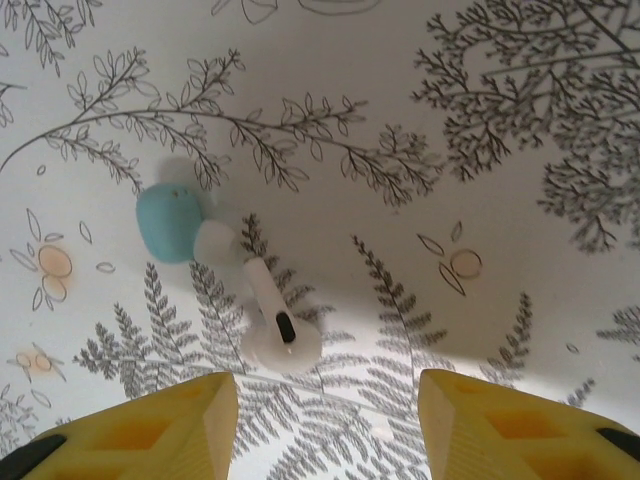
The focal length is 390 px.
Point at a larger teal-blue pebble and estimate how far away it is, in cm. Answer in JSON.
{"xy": [167, 209], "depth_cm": 9.7}
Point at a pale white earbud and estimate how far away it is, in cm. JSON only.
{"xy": [287, 344], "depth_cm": 9.8}
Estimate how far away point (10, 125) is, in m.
0.114
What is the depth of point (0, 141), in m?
0.117
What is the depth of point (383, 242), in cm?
9.9
